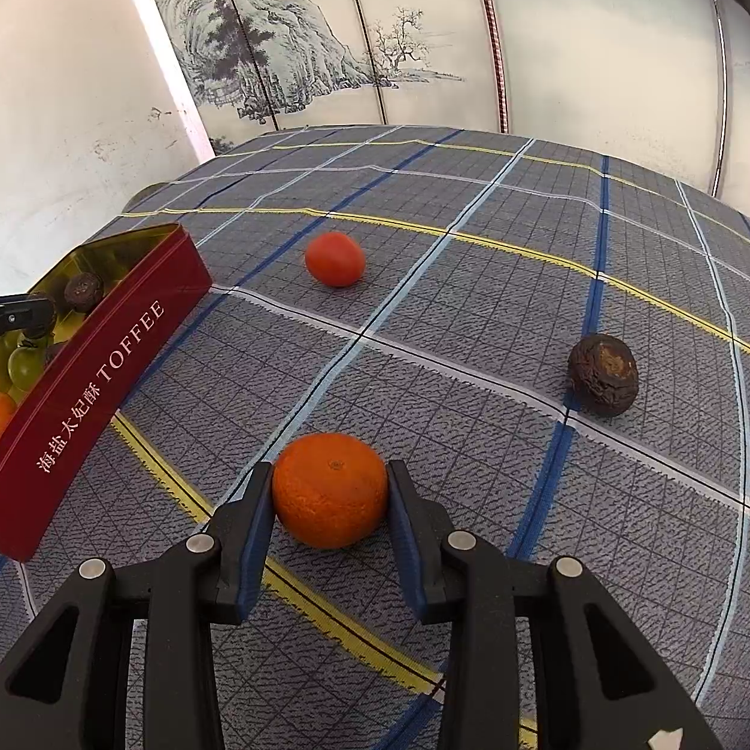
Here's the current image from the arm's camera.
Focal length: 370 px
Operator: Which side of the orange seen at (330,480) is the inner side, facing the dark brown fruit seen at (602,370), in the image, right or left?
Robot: right
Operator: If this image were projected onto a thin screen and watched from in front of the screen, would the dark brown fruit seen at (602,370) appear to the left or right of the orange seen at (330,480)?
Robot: right
